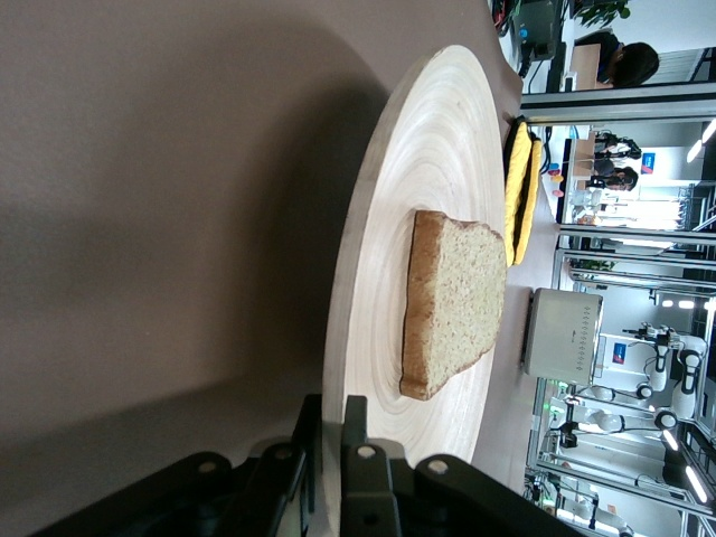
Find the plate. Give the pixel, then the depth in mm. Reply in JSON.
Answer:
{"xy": [386, 291], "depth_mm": 208}

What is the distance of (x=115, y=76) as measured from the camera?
13.3 cm

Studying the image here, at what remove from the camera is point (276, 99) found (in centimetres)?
19.8

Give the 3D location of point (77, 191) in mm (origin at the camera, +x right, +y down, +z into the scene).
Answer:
(-83, -24, 126)

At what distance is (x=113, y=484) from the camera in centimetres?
14.6

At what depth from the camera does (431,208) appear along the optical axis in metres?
0.24

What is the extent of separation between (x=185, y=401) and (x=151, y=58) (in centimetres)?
12.4

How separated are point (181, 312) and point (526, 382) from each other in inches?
54.55

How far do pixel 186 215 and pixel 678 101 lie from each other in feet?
2.24

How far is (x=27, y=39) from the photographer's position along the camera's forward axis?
0.367ft

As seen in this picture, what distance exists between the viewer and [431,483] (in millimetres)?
105

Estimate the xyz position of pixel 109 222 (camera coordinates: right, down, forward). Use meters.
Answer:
(-0.080, -0.016, 0.136)

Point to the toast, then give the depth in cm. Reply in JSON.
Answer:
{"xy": [453, 302], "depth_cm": 24.1}

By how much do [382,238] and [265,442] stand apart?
4.39 inches

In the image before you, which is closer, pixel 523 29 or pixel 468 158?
pixel 468 158

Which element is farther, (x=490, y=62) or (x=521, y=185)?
(x=521, y=185)

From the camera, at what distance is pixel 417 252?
0.735 feet

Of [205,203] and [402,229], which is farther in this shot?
[402,229]

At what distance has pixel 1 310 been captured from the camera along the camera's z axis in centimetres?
11.3
